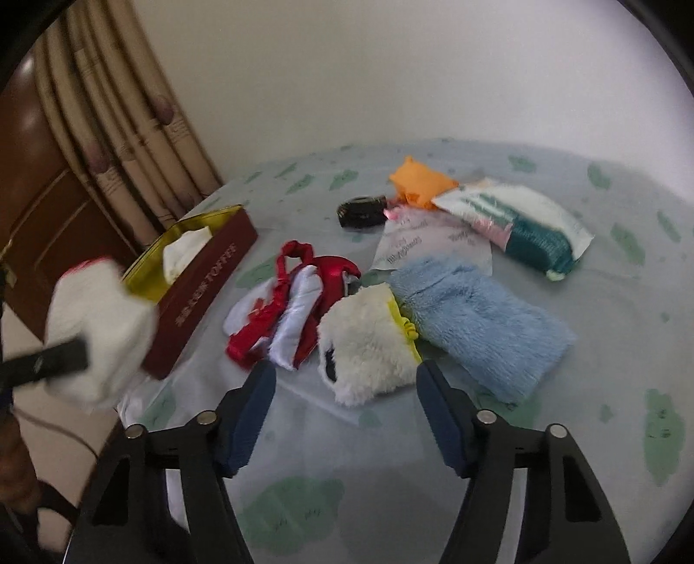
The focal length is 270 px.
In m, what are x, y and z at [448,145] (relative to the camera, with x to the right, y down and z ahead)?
(0.183, -0.265, 0.399)

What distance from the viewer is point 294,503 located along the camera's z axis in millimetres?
116

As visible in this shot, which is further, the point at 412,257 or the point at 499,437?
the point at 412,257

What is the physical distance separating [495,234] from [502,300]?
0.08 m

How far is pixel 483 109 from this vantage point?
0.34 metres

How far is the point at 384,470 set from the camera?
11.9 cm

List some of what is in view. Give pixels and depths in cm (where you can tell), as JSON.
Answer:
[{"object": "tin", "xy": [203, 286], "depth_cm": 26.1}, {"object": "curtain", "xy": [116, 116]}, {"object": "orange toy", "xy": [416, 181], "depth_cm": 25.4}, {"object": "wooden chair", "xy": [39, 195]}, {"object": "white fluffy pouch", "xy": [364, 342], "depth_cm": 13.9}, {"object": "black clip", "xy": [362, 210], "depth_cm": 27.7}]

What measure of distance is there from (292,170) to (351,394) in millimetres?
529

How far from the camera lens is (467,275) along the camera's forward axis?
6.24 inches

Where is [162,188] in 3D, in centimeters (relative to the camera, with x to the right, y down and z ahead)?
(-66.9, -38.3, 75.1)

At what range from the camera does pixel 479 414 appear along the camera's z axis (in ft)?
0.23

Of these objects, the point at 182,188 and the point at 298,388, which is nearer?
the point at 298,388

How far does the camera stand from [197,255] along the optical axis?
255 mm

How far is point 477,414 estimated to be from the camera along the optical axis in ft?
0.23

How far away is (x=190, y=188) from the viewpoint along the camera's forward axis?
32.67 inches

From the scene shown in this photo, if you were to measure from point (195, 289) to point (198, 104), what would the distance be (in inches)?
31.69

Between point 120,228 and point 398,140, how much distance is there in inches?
35.75

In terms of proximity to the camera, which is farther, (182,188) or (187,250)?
(182,188)
